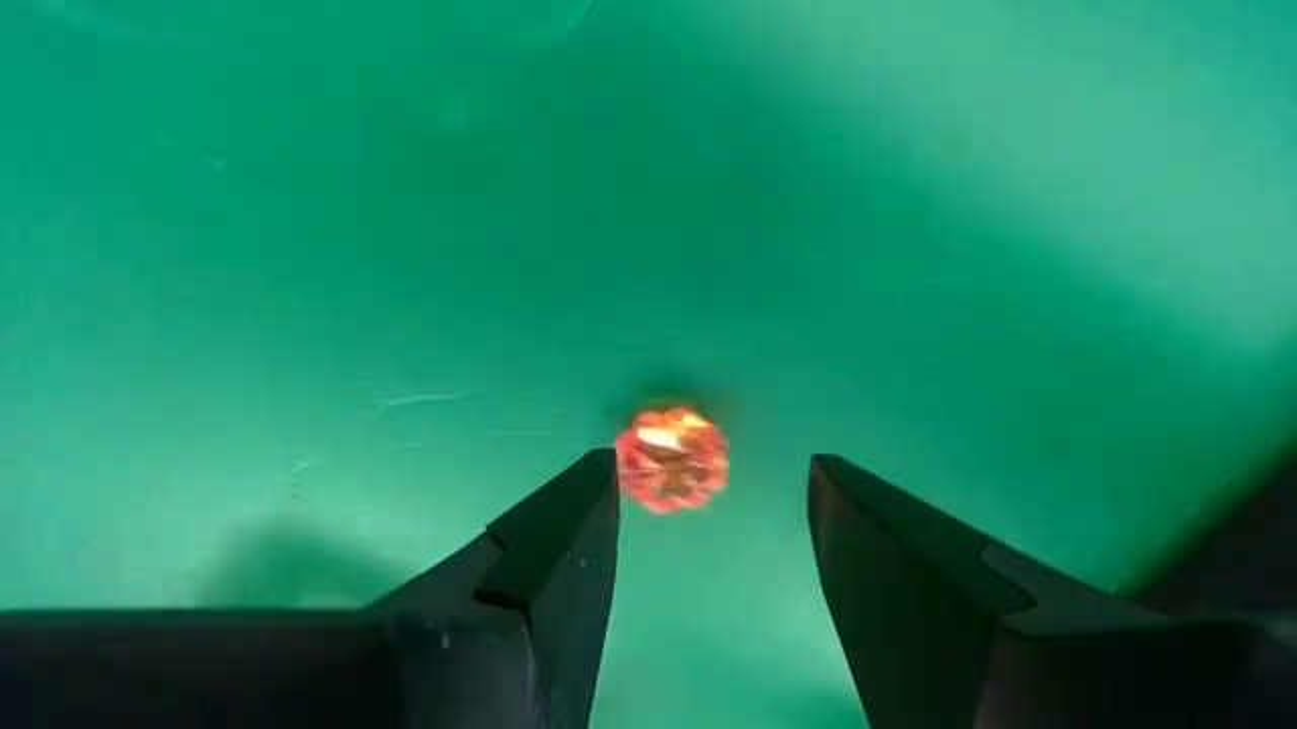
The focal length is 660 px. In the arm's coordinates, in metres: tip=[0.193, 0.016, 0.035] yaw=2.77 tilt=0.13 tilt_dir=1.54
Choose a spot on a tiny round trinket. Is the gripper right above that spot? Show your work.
Tiny round trinket: at (673, 460)
Spot straight below the gripper: (698, 378)
Offset right in the picture: about -0.006 m
Offset up in the picture: about -0.017 m
Picture right, in the arm's axes = (cos(yaw), sin(yaw)) = (cos(2.77), sin(2.77)) = (-0.932, 0.363)
Picture up, in the arm's axes = (-sin(yaw), cos(yaw)) = (-0.363, -0.932)
Move = offset right * picture right + offset up * picture up = -0.006 * (-0.932, 0.363) + (-0.017) * (-0.363, -0.932) = (0.012, 0.014) m
Goal = tip + move = (0.193, 0.016) + (0.012, 0.014) = (0.205, 0.030) m
Distance to move = sqrt(0.012^2 + 0.014^2) = 0.018 m
Lined up (within 0.02 m)? 0.018 < 0.02, so yes
